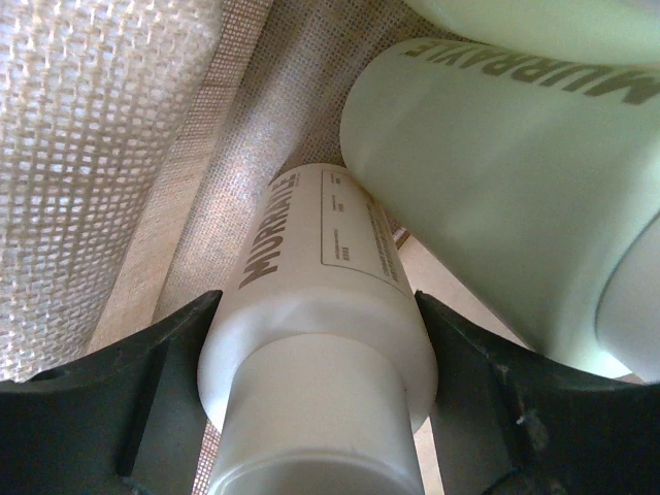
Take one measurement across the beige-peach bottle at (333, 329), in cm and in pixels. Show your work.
True span ≈ 5.8 cm
Edges: (209, 329), (425, 329)
Apparent span = 425 - 209 = 216 px
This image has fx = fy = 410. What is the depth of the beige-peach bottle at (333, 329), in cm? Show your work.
Distance from the camera = focal length · true span / apparent span = 410 · 5.8 / 216 = 11.0 cm
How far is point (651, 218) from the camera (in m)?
0.077
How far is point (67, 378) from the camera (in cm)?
7.1
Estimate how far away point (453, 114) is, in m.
0.120
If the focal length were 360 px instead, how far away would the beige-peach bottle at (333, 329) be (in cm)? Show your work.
Distance from the camera = focal length · true span / apparent span = 360 · 5.8 / 216 = 9.7 cm
